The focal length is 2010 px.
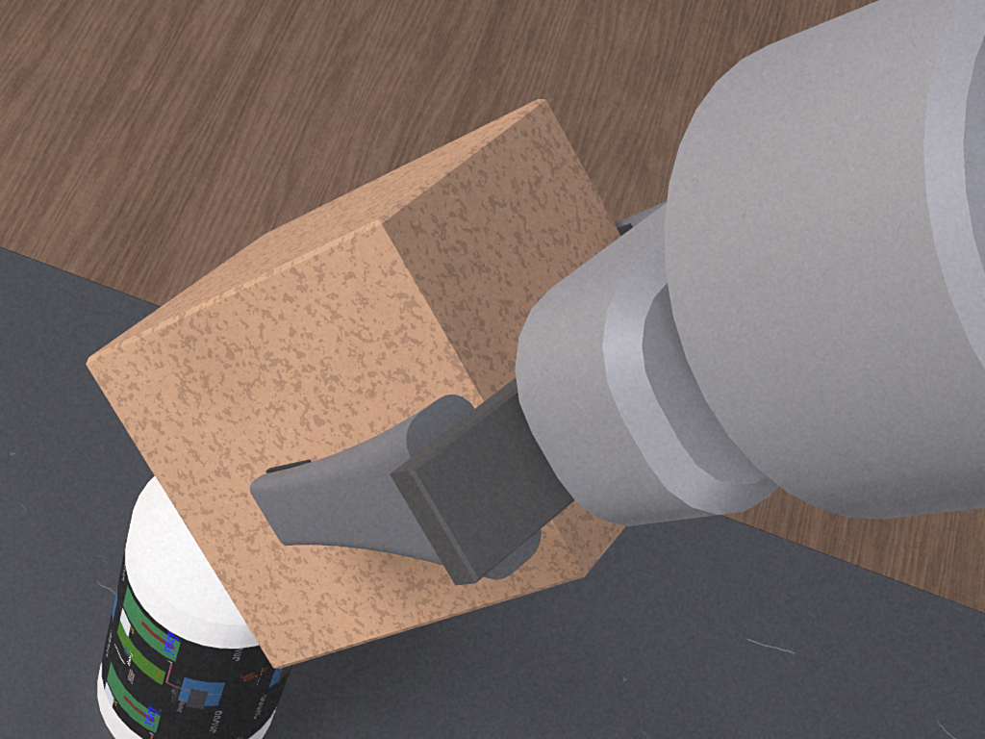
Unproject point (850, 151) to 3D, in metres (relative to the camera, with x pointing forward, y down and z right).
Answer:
(0.231, -0.025, 0.041)

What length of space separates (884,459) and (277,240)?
0.167 metres

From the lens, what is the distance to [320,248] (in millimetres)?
328

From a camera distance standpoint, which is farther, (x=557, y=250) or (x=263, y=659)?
(x=263, y=659)

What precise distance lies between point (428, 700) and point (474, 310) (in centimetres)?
40.3

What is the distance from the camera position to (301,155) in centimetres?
194.1

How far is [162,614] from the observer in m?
0.600

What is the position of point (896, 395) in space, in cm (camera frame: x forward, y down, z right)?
(23.4, 0.3, 4.7)

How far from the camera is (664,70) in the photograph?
7.020ft

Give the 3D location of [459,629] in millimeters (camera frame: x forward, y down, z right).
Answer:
(733, 95, -12)

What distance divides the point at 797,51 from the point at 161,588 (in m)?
0.380

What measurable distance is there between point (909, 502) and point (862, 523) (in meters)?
1.626

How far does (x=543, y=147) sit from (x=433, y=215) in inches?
1.51

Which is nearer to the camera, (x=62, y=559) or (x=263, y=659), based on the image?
(x=263, y=659)

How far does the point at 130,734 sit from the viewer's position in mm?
665

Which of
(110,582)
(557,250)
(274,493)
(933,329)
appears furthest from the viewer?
(110,582)

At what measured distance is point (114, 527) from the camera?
28.41 inches

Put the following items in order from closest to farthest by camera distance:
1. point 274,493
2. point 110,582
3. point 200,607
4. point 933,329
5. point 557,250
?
point 933,329 < point 274,493 < point 557,250 < point 200,607 < point 110,582

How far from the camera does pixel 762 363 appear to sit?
0.247 metres

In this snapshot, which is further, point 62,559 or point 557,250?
point 62,559

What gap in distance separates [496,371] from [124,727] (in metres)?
0.375

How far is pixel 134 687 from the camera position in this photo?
64.2 cm

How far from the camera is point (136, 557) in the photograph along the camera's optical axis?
1.961ft
